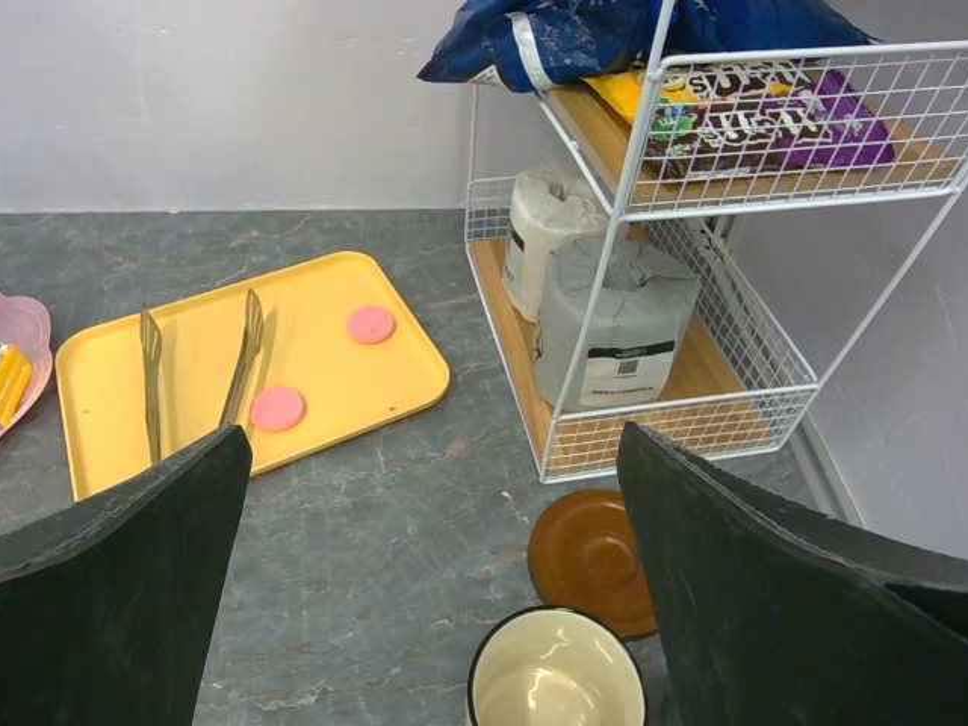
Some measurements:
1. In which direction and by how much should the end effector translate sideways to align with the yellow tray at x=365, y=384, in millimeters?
61mm to the left, approximately.
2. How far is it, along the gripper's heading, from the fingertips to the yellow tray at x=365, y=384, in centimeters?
26.4cm in the pointing direction.
